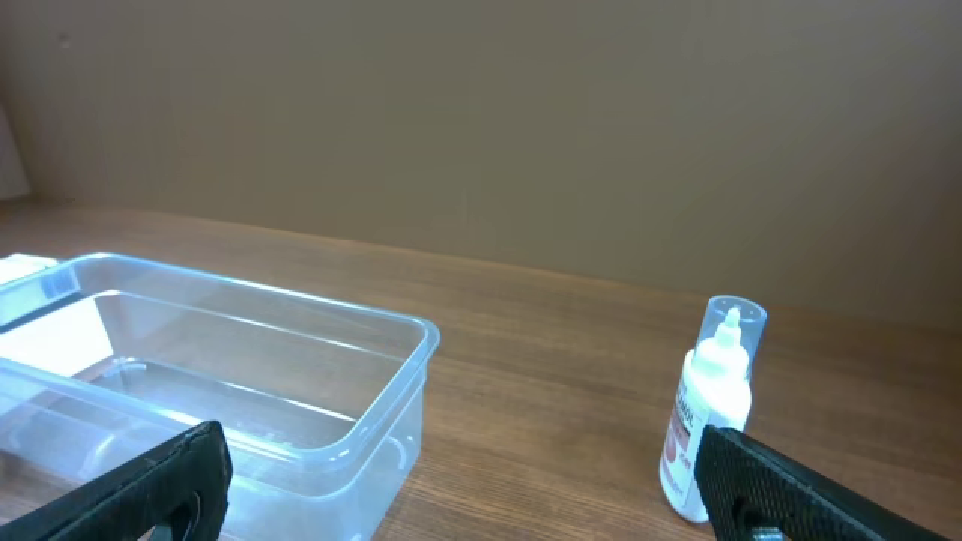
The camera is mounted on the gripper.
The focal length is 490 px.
**What distance along the pointing axis separates the jaws from the container at (152,347)?
A) 12.5 centimetres B) 27.0 centimetres**
B

**From this vantage point, how far off is the bottle at (713,398)?
A) 2.7 centimetres B) 5.8 centimetres C) 12.4 centimetres D) 26.6 centimetres**
D

**What lateral offset do the fingertips have to make up to be aligned with the bottle at (713,398)?
A) 12.9 centimetres to the left B) 12.9 centimetres to the right**
B

**Horizontal alignment with the container at (152,347) requires moving which way, left or right?
A) left B) right**
A

